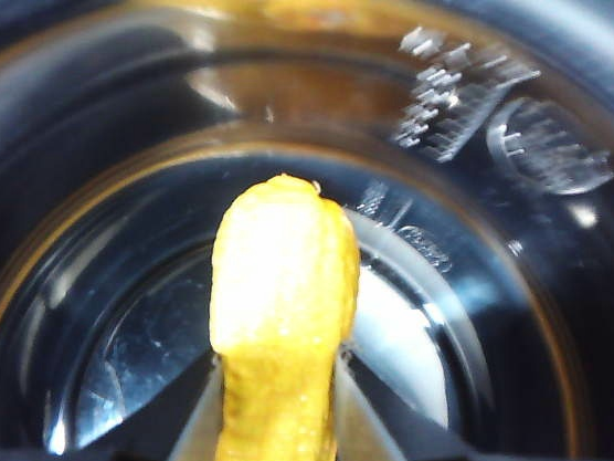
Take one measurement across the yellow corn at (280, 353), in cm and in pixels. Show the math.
Real span ≈ 2.9 cm
Edges: (216, 351), (334, 356)
Span in the image = √((334 − 216)² + (356 − 351)²) = 118 px
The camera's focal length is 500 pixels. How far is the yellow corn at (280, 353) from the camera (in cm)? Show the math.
Distance = focal length × real span / span in the image = 500 × 2.9 / 118 = 12.3 cm
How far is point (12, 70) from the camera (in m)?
0.10
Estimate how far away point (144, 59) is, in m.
0.11
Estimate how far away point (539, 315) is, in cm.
14.0
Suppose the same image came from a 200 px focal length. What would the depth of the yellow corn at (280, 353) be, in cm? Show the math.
Distance = focal length × real span / span in the image = 200 × 2.9 / 118 = 4.9 cm
